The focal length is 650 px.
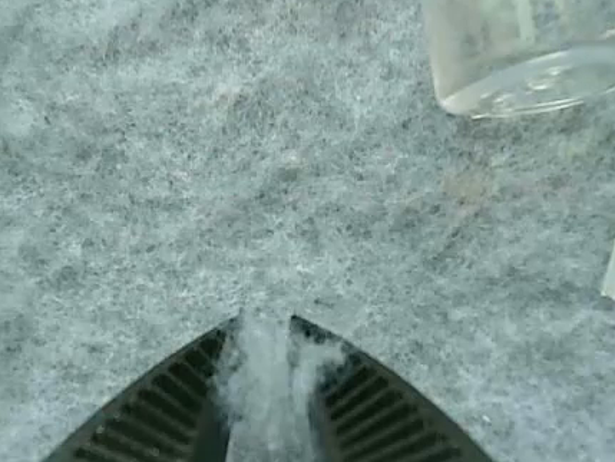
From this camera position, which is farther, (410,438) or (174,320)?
(174,320)

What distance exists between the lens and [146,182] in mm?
141

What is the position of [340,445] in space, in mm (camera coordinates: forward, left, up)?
(98, -5, -33)

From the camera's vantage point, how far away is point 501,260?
135mm

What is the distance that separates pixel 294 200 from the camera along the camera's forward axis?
138 millimetres

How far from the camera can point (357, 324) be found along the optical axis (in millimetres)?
135

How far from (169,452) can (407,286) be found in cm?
6.2

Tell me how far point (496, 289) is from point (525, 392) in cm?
2.1

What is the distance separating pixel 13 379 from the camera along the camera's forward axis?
13.9 cm

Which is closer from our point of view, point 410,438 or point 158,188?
point 410,438

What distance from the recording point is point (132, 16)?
14.4cm

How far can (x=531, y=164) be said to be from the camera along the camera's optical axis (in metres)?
0.136

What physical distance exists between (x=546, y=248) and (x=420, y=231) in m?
0.026

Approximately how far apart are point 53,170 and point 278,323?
61 millimetres

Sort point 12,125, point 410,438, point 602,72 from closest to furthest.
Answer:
point 410,438 < point 602,72 < point 12,125

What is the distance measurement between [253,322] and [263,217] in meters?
0.022

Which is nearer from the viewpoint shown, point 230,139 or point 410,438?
point 410,438

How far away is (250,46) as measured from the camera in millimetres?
142

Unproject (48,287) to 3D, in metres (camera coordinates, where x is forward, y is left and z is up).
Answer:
(0.140, 0.057, -0.012)

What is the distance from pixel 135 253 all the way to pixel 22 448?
4.9 cm

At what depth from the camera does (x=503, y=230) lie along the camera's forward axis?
0.135 meters

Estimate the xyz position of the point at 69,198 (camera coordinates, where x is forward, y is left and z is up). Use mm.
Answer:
(142, 53, 7)

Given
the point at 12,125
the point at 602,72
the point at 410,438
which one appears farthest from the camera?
the point at 12,125
